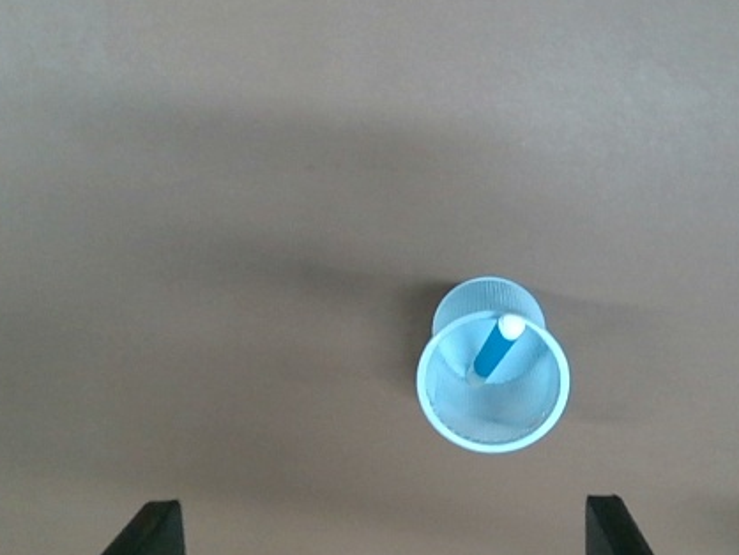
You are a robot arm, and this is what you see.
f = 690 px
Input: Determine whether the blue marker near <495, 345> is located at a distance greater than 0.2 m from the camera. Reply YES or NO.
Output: YES
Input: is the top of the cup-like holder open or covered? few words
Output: Open at the top
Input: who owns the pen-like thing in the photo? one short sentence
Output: Can't tell who owns it from the photo.
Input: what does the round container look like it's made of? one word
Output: Plastic
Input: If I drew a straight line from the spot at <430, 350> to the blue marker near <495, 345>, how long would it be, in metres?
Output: roughly 0.040 m
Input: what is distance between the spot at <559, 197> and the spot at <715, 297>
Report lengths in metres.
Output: roughly 0.131 m
